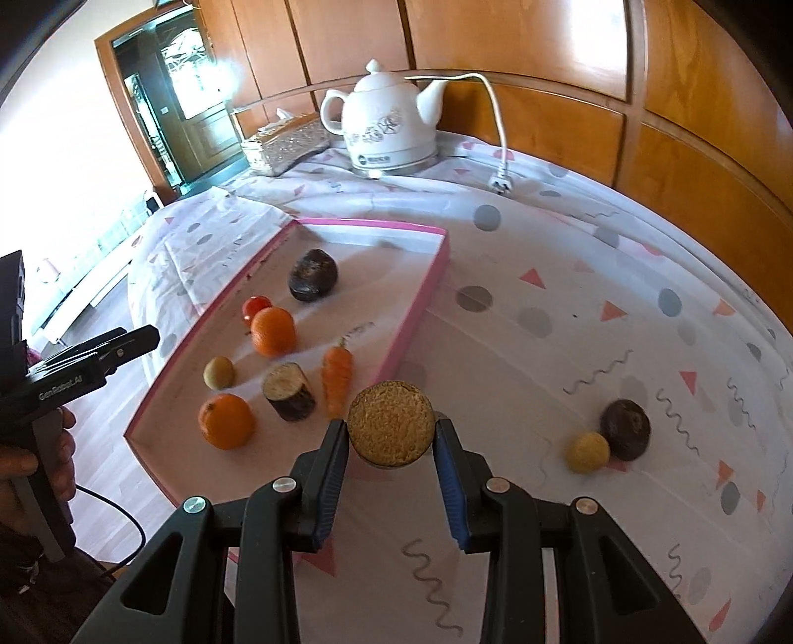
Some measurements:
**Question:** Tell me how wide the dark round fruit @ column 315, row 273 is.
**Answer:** 0.048 m

